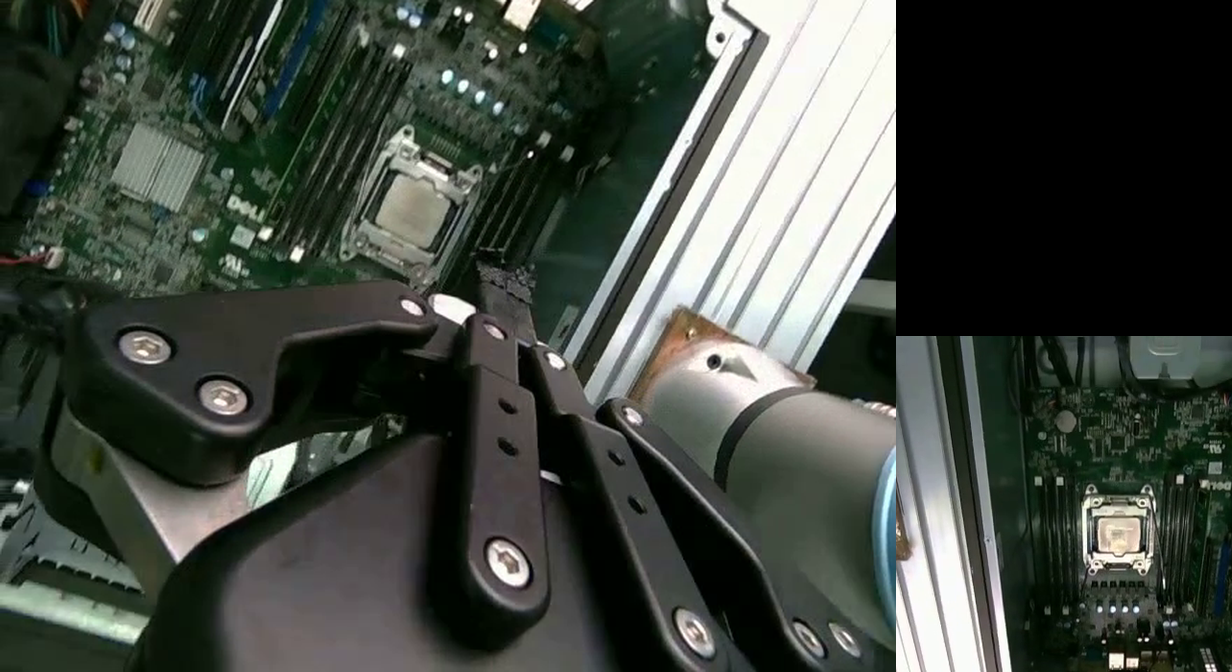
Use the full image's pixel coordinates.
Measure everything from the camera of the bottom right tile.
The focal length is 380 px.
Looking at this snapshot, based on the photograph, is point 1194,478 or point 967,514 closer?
point 967,514

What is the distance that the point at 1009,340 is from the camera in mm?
327

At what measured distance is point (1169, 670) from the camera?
0.416 metres

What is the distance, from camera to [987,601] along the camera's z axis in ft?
0.863

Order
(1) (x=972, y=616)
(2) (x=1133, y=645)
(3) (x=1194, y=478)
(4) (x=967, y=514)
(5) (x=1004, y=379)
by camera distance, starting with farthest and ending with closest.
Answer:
(1) (x=972, y=616), (2) (x=1133, y=645), (3) (x=1194, y=478), (5) (x=1004, y=379), (4) (x=967, y=514)

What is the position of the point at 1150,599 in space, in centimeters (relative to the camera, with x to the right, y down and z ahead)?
(9.9, 10.8, 41.9)

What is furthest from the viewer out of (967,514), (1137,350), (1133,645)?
(1133,645)

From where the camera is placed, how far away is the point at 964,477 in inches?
9.23

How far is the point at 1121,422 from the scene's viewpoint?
0.361 meters

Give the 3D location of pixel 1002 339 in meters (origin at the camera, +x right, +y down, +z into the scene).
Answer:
(-0.045, -0.125, 0.304)

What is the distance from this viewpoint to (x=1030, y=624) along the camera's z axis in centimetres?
40.1

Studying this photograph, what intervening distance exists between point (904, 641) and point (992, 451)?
352mm

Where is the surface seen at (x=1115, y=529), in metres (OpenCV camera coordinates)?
(0.053, 0.026, 0.388)

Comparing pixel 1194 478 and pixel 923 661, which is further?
pixel 923 661

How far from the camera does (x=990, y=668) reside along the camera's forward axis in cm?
28.3

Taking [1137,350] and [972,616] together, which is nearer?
[1137,350]

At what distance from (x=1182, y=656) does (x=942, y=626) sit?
0.295 metres

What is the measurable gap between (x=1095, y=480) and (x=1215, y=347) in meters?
0.166

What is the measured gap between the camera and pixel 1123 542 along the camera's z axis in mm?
392

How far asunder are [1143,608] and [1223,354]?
10.90 inches

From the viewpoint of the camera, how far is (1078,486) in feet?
1.264

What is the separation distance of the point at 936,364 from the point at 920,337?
0.084 feet

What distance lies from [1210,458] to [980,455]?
23.3 centimetres
